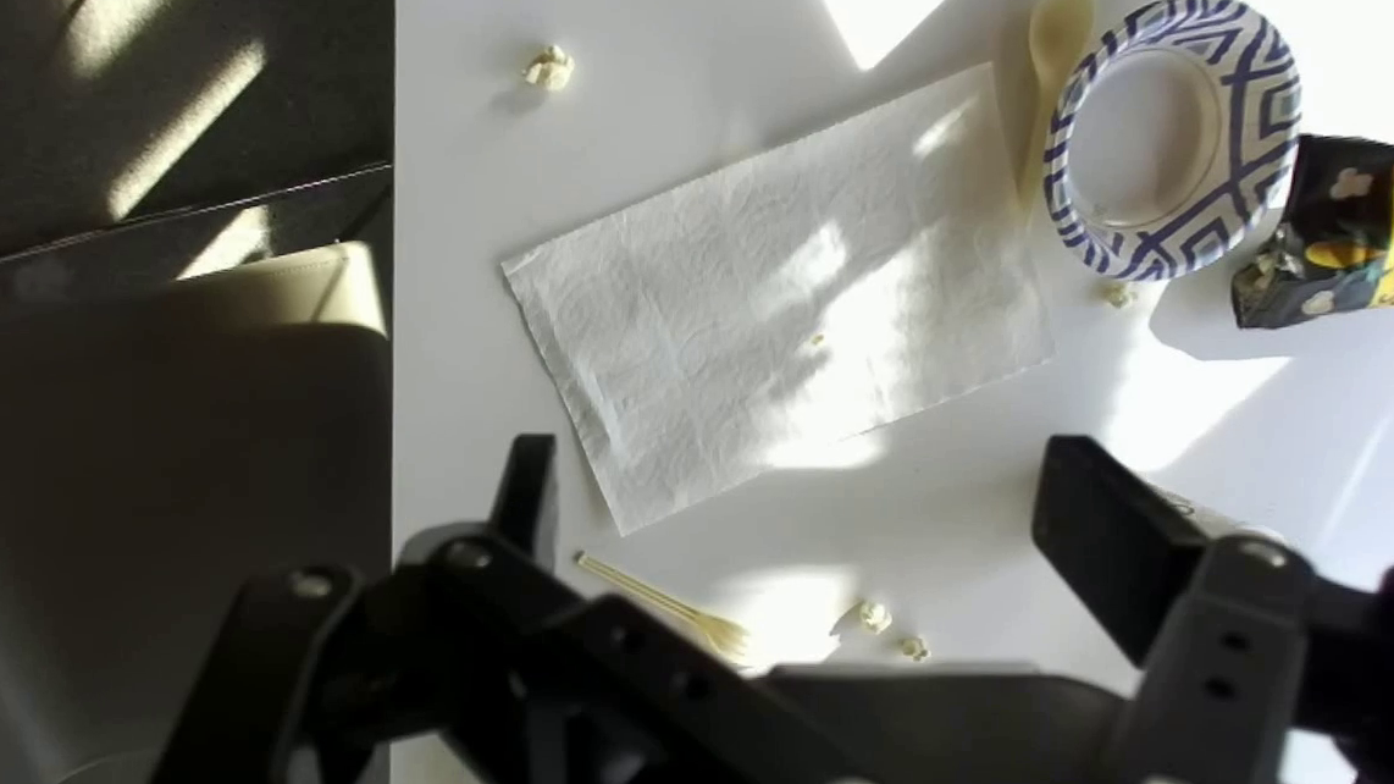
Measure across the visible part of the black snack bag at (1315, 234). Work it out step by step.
True span ≈ 11.1 cm
Endpoints: (1315, 136), (1315, 318)
Span in the image = 318 - 136 = 182 px
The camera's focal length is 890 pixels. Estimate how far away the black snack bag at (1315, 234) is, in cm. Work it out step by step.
Distance from the camera = focal length × true span / span in the image = 890 × 11.1 / 182 = 54.3 cm
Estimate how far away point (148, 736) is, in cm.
87.0
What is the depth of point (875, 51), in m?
0.469
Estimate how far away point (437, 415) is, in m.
0.497
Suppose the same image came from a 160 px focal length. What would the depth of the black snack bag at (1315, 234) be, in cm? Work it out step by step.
Distance from the camera = focal length × true span / span in the image = 160 × 11.1 / 182 = 9.8 cm
